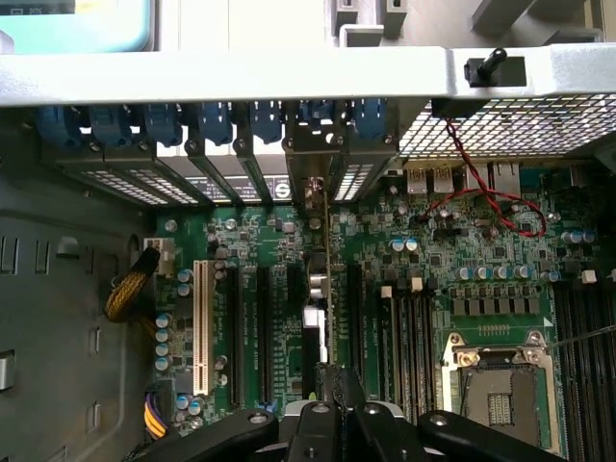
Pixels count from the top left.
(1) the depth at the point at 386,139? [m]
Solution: Maybe 0.158 meters.
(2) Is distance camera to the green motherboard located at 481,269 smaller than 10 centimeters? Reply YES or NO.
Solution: NO
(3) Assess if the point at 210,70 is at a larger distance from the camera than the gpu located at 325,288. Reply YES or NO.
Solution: NO
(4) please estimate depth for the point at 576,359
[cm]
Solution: It's roughly 25.6 centimeters from the lens.
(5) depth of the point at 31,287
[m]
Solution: Estimated at 0.152 meters.
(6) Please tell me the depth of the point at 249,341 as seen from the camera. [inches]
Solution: 10.1 inches or so.
